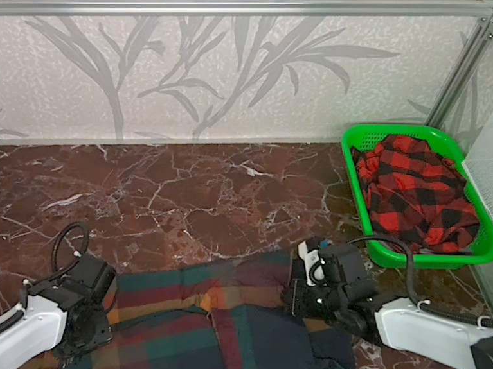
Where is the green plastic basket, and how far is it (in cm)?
(487, 247), 95.0 cm
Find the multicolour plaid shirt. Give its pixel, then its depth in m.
(187, 334), 0.880 m
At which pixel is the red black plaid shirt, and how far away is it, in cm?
(415, 195), 103.1 cm
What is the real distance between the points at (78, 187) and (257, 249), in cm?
45.8
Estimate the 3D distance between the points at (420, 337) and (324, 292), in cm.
21.3
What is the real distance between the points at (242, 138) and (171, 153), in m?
0.202
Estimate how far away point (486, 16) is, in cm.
99.0
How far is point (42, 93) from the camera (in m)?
1.177
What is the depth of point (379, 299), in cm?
68.3
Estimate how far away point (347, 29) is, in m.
1.047
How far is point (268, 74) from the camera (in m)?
1.138
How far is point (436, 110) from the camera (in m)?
1.185
